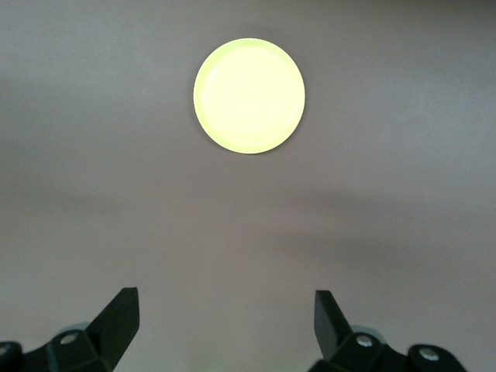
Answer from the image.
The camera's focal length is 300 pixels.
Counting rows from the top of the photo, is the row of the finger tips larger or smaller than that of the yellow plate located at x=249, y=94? larger
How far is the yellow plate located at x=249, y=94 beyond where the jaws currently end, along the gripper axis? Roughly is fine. 0.37 metres
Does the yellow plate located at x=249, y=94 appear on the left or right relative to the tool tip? right
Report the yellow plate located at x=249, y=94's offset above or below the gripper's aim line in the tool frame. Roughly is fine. up by 0.17 metres
